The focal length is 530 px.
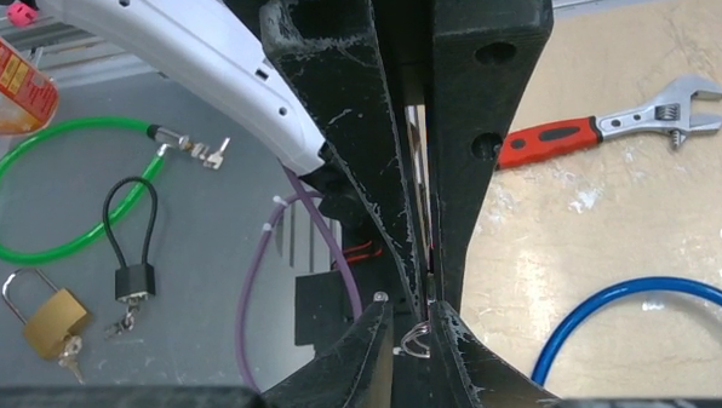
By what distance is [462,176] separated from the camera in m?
0.14

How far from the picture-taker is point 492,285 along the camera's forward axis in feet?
1.50

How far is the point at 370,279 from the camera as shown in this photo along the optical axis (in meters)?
0.48

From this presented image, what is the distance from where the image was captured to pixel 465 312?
45.1 centimetres

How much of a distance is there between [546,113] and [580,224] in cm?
12.9

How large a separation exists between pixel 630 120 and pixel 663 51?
104mm

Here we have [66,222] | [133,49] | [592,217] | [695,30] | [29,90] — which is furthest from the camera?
[29,90]

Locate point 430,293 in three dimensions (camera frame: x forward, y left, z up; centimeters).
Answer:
(16.8, -2.3, -2.9)

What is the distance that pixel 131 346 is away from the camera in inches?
20.36

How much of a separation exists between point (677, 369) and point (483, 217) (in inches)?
8.10

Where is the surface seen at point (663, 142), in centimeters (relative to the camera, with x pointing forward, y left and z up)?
(47.5, -28.8, 5.9)

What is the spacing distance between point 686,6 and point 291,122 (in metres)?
0.46

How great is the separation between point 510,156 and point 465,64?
1.360 feet

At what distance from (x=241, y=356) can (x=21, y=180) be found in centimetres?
37.8

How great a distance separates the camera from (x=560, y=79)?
0.54m

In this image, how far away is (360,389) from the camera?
0.264ft

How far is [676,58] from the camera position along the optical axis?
514 millimetres

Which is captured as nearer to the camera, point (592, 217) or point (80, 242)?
point (592, 217)

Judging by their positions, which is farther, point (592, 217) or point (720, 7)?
point (720, 7)

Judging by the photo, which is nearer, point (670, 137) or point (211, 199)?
point (670, 137)

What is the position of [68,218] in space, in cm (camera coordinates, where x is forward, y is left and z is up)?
(60.8, 31.8, -1.7)

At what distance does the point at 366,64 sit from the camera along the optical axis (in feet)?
0.33

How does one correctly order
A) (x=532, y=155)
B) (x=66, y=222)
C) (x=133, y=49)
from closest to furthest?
1. (x=133, y=49)
2. (x=532, y=155)
3. (x=66, y=222)
